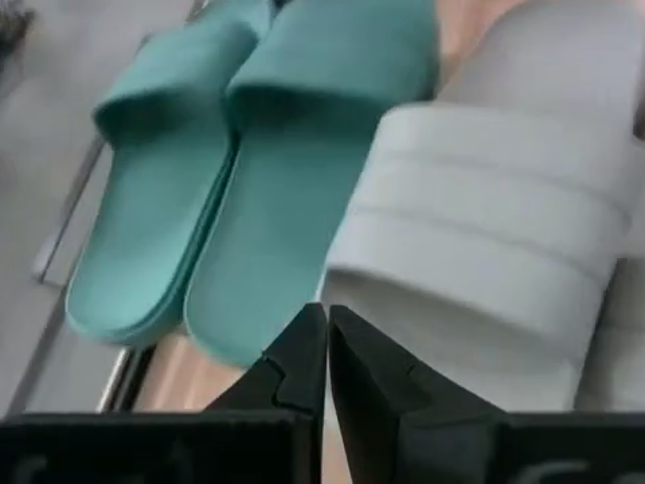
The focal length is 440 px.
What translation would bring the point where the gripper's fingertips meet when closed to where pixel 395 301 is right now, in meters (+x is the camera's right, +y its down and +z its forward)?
(0.031, 0.007, 0.087)

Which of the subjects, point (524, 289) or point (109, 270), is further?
point (109, 270)

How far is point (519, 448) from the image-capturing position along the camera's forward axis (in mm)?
37

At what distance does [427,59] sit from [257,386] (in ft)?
0.891

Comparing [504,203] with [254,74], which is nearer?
[504,203]

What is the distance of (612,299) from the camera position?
17.7 cm

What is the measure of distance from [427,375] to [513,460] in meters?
0.033

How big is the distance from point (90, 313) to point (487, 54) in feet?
0.894

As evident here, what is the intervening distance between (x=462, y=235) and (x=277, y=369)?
4.57 inches

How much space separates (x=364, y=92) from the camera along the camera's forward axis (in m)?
0.255

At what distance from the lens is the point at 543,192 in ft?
0.543

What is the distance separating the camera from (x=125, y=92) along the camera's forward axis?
316 mm

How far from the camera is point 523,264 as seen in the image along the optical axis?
16.0 cm

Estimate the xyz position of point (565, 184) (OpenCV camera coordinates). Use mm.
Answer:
(88, -21, 166)

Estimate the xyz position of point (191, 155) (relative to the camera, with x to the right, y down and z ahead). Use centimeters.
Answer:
(-9.1, -6.0, 29.4)

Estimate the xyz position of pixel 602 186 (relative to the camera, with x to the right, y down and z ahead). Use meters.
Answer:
(0.101, -0.020, 0.166)

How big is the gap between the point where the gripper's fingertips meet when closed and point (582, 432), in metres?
0.076

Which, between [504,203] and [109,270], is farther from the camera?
[109,270]

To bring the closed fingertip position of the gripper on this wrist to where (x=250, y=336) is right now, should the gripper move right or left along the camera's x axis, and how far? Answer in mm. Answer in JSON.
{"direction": "left", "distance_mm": 37}

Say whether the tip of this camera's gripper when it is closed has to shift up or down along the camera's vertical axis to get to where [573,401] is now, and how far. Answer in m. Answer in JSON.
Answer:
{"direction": "down", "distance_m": 0.040}

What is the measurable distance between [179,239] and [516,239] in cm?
17.9

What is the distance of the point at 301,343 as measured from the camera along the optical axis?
0.263 feet

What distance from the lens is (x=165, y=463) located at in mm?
35

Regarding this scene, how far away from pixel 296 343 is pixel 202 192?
208 millimetres

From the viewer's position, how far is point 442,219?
0.561ft
